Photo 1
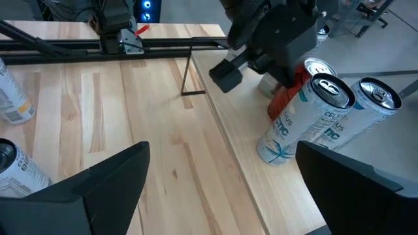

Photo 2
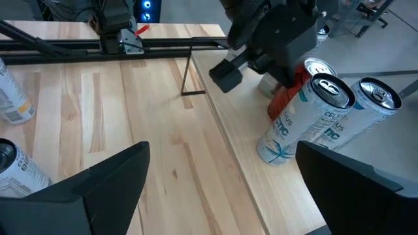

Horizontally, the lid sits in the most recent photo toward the right.
